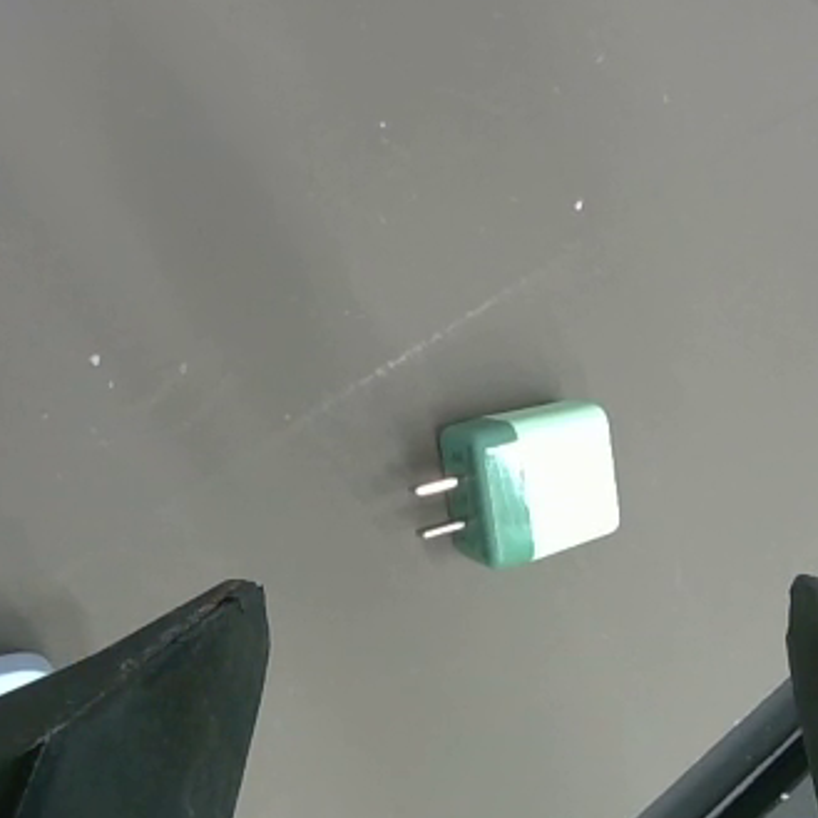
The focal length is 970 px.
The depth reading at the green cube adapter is 27.3 cm.
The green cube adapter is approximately 4.9 cm in width.
